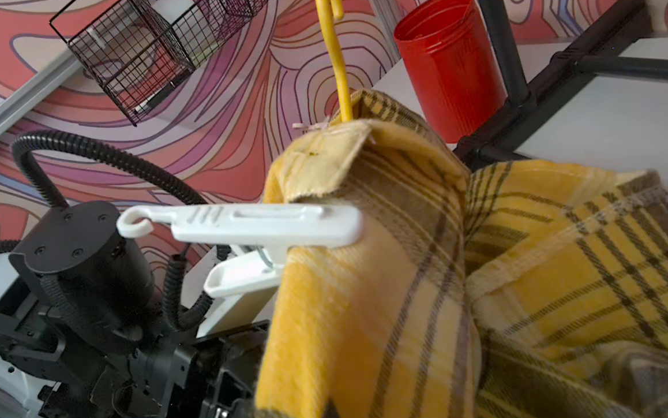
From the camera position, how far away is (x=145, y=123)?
2.153 feet

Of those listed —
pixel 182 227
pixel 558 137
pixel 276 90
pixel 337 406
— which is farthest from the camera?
pixel 276 90

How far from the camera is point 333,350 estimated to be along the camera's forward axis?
85mm

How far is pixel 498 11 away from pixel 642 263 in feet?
1.102

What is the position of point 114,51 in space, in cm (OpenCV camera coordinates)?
(-35.4, -23.5, 57.9)

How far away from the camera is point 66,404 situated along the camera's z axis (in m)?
0.344

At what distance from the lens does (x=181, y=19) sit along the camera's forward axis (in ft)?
1.605

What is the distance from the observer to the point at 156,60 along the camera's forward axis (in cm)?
61.6

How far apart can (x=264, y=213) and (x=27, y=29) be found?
663 millimetres

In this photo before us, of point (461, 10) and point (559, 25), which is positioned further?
point (559, 25)

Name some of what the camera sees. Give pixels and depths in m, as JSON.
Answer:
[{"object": "white clothespin", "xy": [254, 225], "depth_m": 0.110}]

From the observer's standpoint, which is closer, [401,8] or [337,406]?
[337,406]

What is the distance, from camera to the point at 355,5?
812 millimetres

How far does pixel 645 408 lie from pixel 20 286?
384mm

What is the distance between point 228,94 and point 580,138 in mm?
558

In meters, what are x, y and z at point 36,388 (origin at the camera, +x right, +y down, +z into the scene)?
(-0.293, 0.164, 0.352)

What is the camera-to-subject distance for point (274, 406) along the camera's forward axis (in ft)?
0.256

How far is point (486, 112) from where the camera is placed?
540mm
